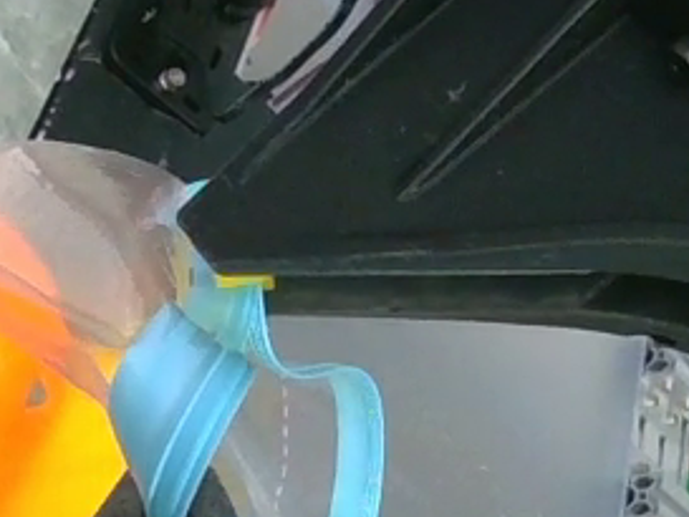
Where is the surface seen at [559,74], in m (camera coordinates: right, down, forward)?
(0.032, -0.027, 0.173)

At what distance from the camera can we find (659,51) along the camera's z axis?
0.170 m

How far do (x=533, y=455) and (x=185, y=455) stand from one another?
0.618 meters

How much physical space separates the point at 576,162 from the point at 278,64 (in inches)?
18.91

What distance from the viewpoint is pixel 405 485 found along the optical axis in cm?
62.4

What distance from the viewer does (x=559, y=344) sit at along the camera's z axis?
2.548 feet

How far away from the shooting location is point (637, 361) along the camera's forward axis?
85.1 centimetres

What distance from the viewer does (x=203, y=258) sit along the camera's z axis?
189mm

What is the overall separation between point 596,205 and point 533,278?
3.3 cm

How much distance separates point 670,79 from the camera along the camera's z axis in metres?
0.170

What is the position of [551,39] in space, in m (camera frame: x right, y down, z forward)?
(0.030, -0.032, 0.168)

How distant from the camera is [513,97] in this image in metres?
0.171

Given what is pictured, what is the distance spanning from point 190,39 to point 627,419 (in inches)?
17.74

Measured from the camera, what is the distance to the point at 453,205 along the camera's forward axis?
17.1 centimetres

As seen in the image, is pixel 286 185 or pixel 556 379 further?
pixel 556 379

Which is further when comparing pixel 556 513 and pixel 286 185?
pixel 556 513

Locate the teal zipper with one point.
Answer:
(177, 387)
